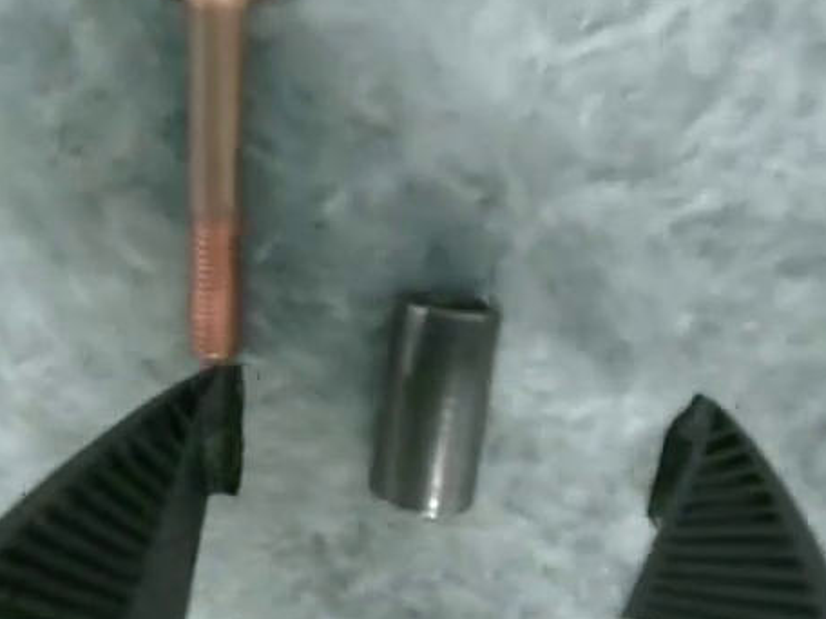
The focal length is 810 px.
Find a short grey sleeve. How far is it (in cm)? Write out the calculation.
Pixel: (435, 404)
Edges: (417, 512), (449, 299)
Apparent span = √((449 - 417)² + (512 - 299)²) = 215 px
Real span ≈ 3.4 cm
Distance from the camera = focal length × real span / apparent span = 810 × 3.4 / 215 = 12.8 cm
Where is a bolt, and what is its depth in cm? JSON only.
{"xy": [211, 163], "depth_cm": 13.7}
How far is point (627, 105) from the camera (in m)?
0.128
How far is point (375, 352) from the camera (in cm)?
14.2
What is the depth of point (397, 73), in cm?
13.6
